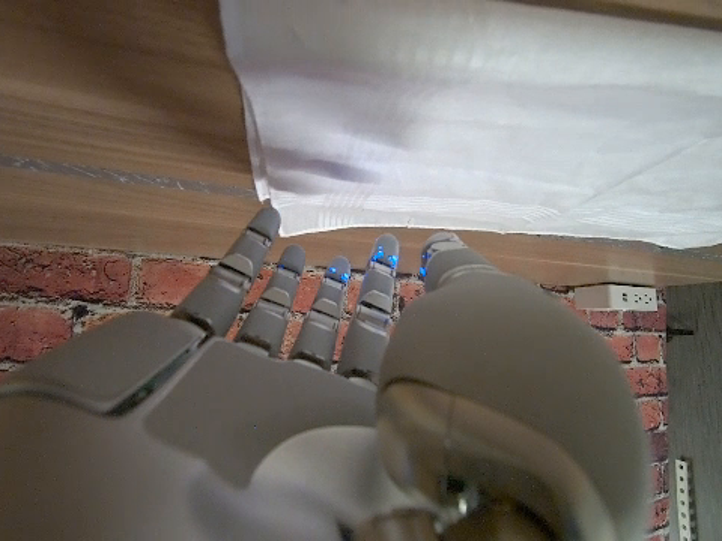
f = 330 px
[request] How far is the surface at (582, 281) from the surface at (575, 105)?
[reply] 0.618 m.
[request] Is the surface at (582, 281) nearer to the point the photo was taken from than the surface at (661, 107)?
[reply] No.
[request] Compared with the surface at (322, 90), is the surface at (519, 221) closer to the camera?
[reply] No.
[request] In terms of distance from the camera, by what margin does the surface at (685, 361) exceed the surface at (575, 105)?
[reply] 1.525 m.
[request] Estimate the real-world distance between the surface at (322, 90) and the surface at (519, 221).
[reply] 0.225 m.
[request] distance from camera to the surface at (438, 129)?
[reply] 0.163 m.
